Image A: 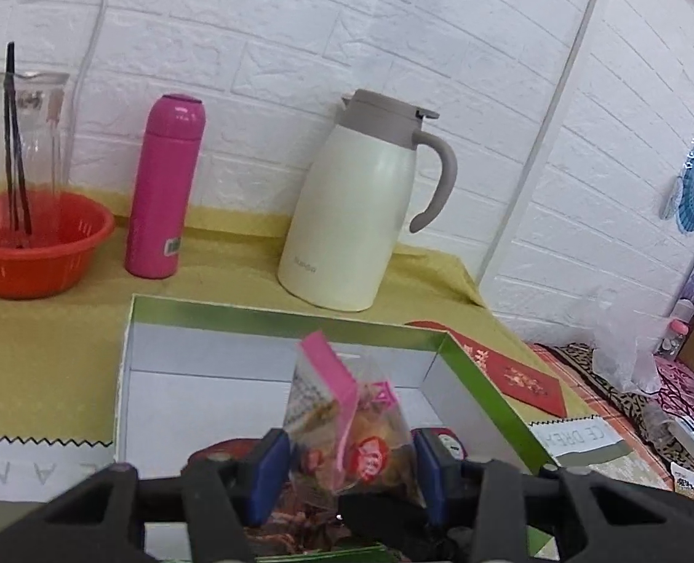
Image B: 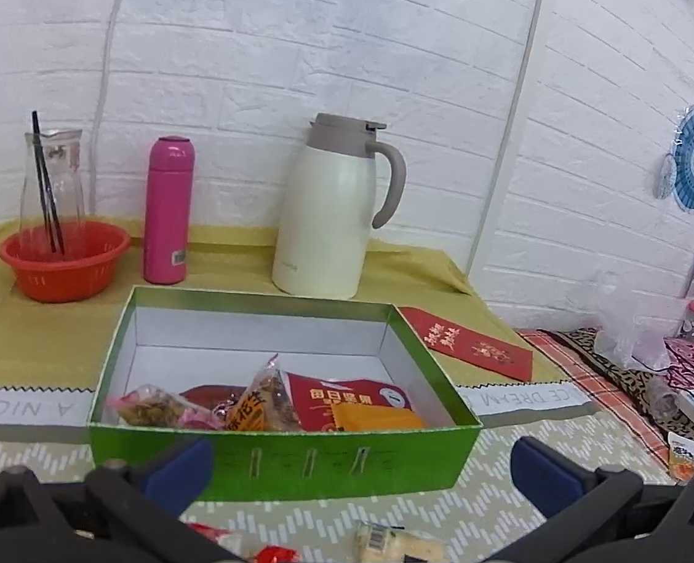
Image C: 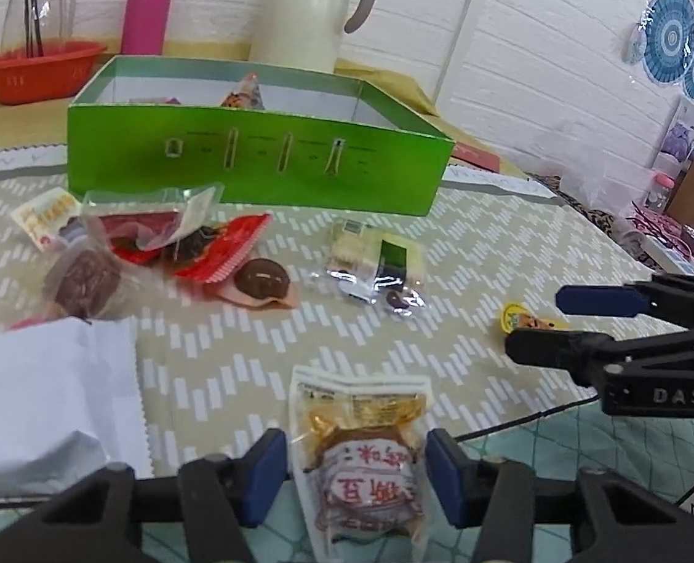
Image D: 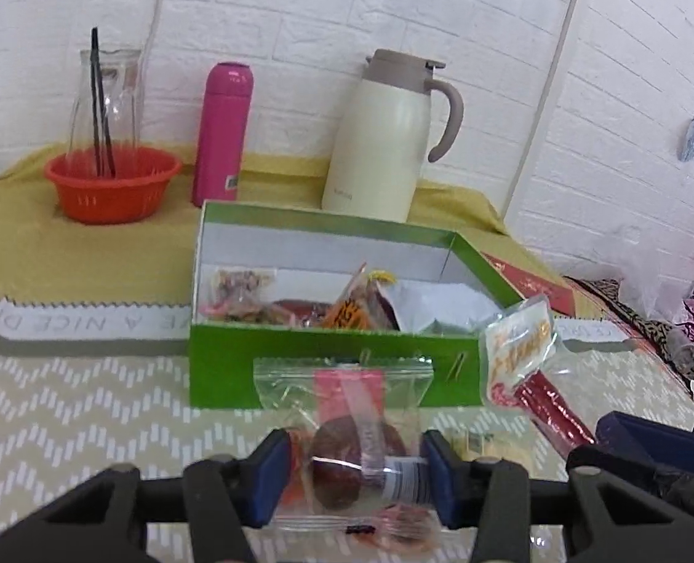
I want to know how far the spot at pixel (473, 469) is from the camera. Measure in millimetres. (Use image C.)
The distance between the lens and the spot at pixel (473, 469) is 101 mm.
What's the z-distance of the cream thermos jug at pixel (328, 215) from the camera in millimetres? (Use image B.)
From the look of it, the cream thermos jug at pixel (328, 215) is 607 mm from the camera.
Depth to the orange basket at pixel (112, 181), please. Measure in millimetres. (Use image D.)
Measured from the camera, the orange basket at pixel (112, 181) is 446 mm away.
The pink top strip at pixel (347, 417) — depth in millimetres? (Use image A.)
From the lens, the pink top strip at pixel (347, 417) is about 144 mm away.
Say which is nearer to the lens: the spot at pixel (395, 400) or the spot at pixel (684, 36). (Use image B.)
Looking at the spot at pixel (395, 400) and the spot at pixel (684, 36), what sits nearer the lens is the spot at pixel (395, 400).
